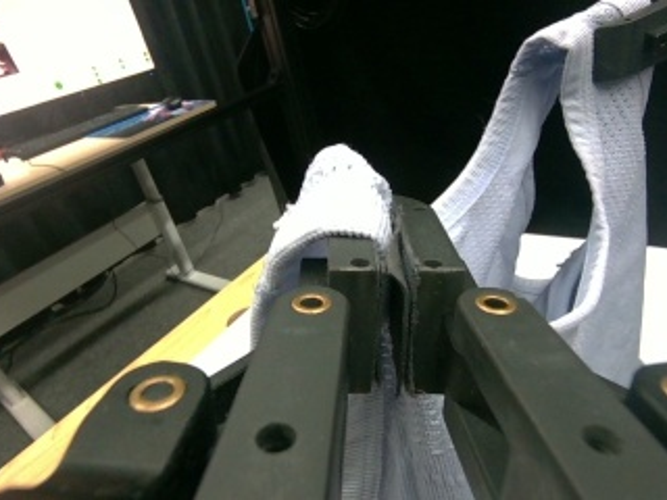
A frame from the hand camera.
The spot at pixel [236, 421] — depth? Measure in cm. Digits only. 5.3
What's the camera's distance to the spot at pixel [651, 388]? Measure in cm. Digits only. 5.7
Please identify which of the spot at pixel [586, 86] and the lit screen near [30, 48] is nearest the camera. spot at pixel [586, 86]
